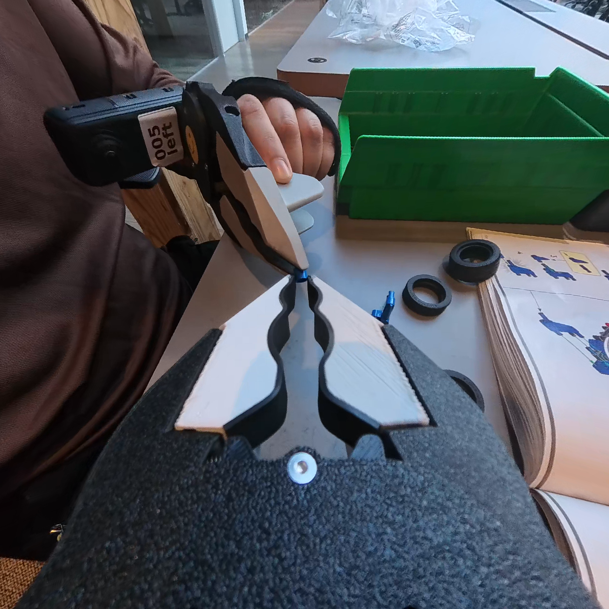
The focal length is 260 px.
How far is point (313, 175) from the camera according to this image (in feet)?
0.710

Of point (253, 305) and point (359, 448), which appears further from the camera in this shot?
point (253, 305)

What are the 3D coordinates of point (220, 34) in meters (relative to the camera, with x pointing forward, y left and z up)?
(3.169, 1.036, 3.349)

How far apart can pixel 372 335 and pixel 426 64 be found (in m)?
0.609

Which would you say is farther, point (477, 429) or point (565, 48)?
point (565, 48)

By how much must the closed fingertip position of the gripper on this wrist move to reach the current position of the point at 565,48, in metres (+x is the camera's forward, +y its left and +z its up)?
(0.366, -0.531, 0.506)

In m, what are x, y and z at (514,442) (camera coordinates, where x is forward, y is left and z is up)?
(0.186, -0.153, -0.101)

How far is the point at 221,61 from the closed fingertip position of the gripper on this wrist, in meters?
4.274

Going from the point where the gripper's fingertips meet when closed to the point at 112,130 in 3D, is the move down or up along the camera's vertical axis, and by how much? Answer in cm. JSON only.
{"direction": "up", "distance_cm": 9.9}

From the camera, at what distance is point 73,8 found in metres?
0.246

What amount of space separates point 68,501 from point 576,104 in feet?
2.230

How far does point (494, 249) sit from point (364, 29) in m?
0.570

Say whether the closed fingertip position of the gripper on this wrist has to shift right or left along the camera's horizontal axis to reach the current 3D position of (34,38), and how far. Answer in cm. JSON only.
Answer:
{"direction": "left", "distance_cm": 21.9}

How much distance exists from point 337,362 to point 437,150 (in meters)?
0.265

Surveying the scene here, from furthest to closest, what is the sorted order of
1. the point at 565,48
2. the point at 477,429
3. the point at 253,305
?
the point at 565,48 > the point at 253,305 > the point at 477,429

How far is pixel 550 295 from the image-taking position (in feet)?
0.771

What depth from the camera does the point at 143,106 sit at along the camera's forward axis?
6.83 inches

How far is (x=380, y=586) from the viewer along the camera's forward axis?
3.8cm

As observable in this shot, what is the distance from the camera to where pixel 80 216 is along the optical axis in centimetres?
23.0

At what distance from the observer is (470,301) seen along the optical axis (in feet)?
0.843

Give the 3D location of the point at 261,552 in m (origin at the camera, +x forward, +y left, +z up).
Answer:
(0.041, 0.007, -0.040)

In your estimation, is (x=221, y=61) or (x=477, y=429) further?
(x=221, y=61)

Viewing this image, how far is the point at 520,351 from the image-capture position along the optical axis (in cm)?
19.5

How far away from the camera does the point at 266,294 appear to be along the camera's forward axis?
0.117 meters

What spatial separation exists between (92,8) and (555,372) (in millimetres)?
878

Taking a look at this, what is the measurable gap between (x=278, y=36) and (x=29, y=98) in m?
4.971

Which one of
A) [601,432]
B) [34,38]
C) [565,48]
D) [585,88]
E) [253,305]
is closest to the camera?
[253,305]
